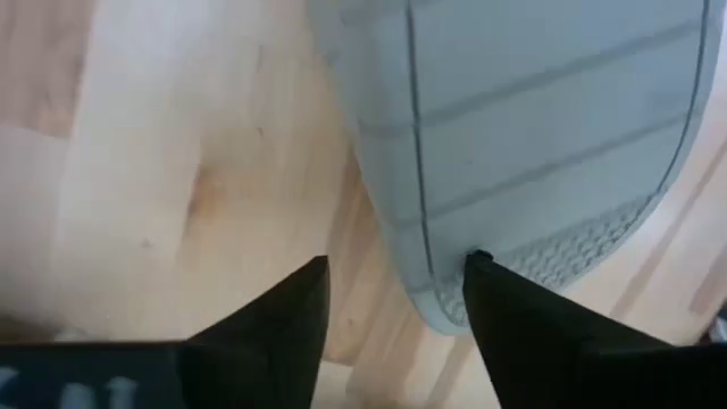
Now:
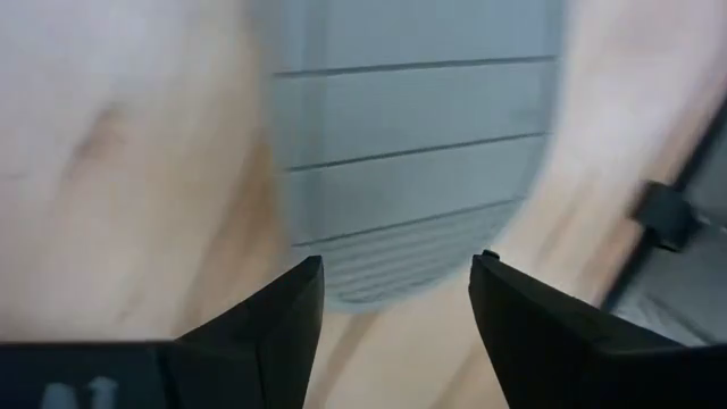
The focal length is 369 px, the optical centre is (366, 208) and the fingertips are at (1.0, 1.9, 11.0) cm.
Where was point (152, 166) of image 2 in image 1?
[255, 216]
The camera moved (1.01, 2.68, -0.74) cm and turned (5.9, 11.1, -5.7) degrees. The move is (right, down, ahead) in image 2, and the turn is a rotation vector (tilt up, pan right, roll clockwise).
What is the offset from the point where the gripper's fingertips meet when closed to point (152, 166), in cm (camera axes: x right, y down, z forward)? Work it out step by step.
Same point in image 1: (255, 216)
Lens distortion: small
Corrected for the turn = (255, 216) rotated by (-5.9, -11.1, 5.7) degrees = (168, 241)
Disparity in y = 241 - 166 = 75 px
Pixels from centre = 241 - 208 = 33 px
Depth = (focal length · move down - pixels from centre · move ahead) / disparity = (369 · 2.68 - 33 · (-0.74)) / 75 = (988.92 - (-24.42)) / 75 = 1013.34 / 75 = 13.5 cm
Right of the camera = (x - centre x) · depth / focal length = (152 - 366) · 13.5 / 369 = -7.8 cm
Down from the camera = (y - centre y) · depth / focal length = (166 - 208) · 13.5 / 369 = -1.5 cm
From the fingertips = (right, down, depth) - fingertips = (-7.8, -1.5, 13.5) - (1.0, 1.9, 11.0) = (-8.8, -3.4, 2.5) cm
Would the fingertips close on that exact spot? no
